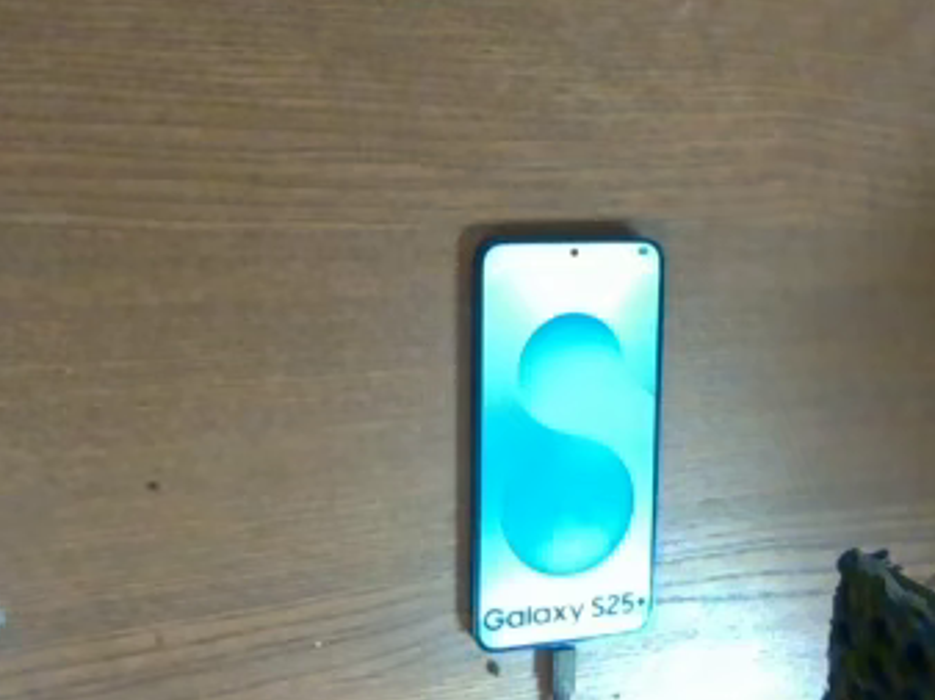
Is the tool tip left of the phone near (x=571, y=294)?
yes
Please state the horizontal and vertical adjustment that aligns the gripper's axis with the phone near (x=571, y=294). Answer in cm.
5.6 to the right, 7.9 down
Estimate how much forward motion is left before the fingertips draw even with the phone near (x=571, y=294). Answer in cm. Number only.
23.1
